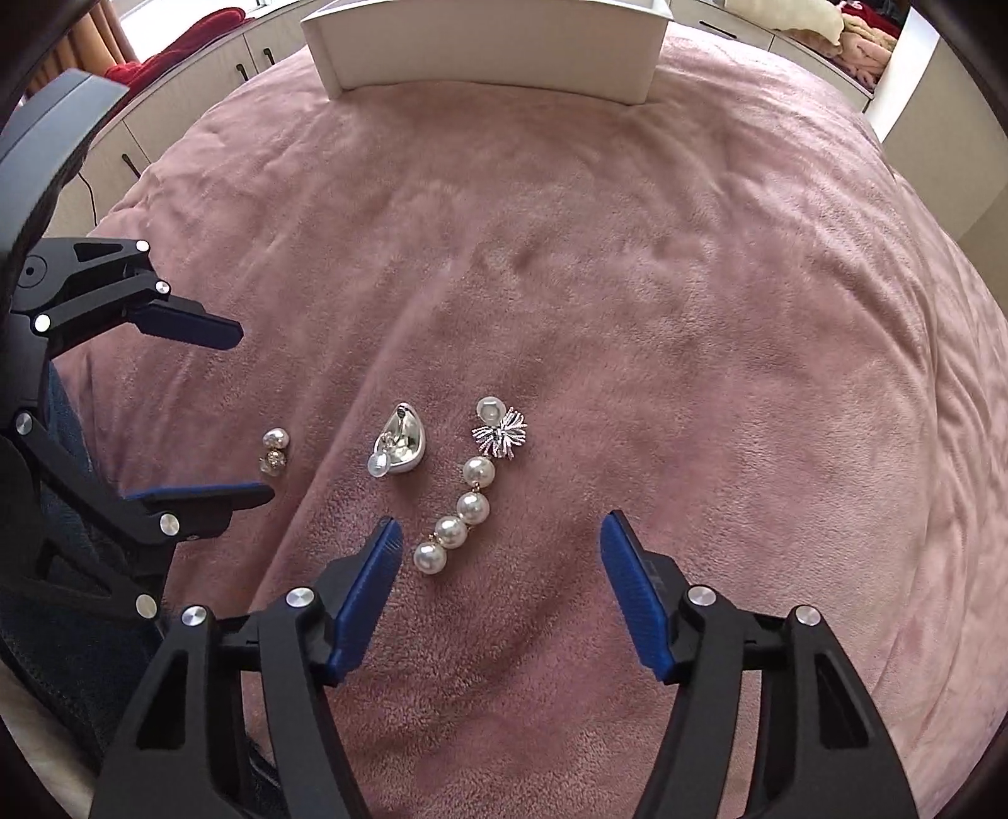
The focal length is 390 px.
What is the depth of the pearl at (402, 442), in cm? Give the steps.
Real size ≈ 2.6 cm
Edge pixels: (382, 477), (418, 416)
Apparent size = sqrt((418 - 382)^2 + (477 - 416)^2) = 71 px
Distance = focal length * real size / apparent size = 390 * 2.6 / 71 = 14.3 cm
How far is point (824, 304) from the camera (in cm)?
12.2
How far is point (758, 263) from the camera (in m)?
0.14
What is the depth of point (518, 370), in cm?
15.4
